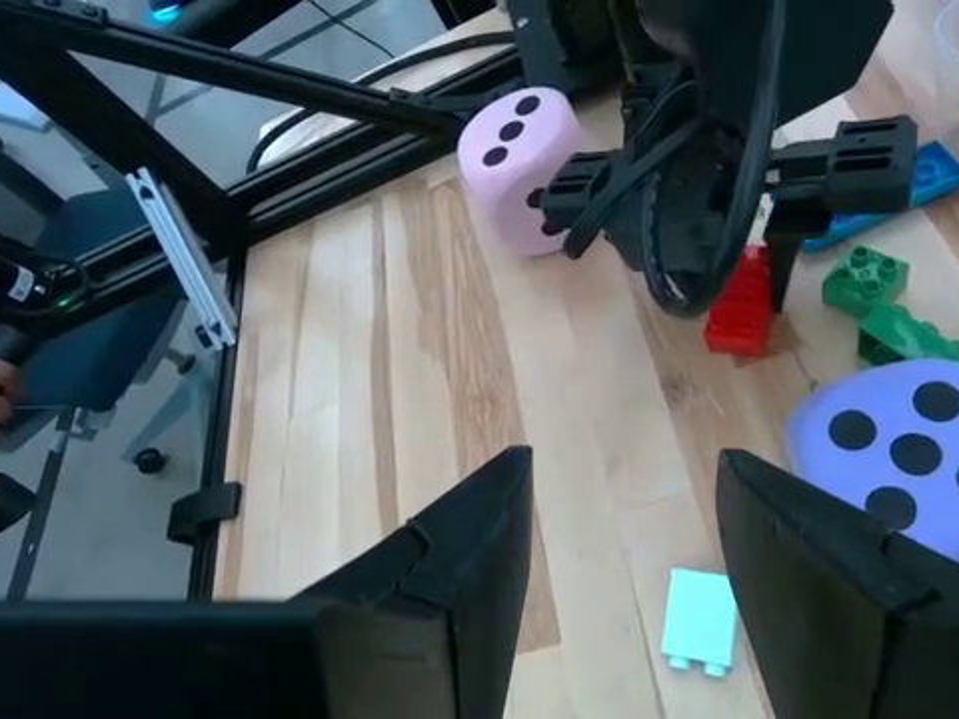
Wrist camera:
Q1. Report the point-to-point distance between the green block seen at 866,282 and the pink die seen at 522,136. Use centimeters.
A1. 21.8 cm

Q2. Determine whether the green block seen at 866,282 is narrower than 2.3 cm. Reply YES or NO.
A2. NO

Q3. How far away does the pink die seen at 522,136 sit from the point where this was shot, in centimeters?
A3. 40.2 cm

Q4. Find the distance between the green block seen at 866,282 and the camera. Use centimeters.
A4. 34.0 cm

